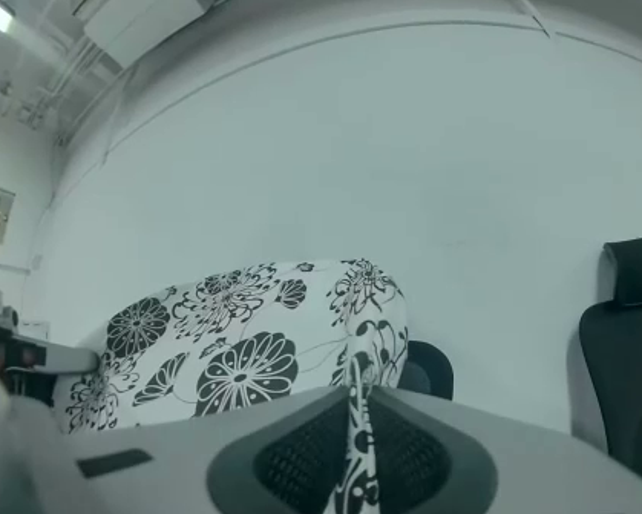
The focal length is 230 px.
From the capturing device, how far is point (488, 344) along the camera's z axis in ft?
0.59

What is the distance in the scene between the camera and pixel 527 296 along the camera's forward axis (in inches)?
7.03

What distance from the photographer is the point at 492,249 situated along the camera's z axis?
209mm

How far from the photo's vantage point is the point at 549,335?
15.7 centimetres

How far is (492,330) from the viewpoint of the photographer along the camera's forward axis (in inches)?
7.17

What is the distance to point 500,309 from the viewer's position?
7.33 inches

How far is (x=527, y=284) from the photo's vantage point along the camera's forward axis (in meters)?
0.18

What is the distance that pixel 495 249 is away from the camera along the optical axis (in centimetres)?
20.8
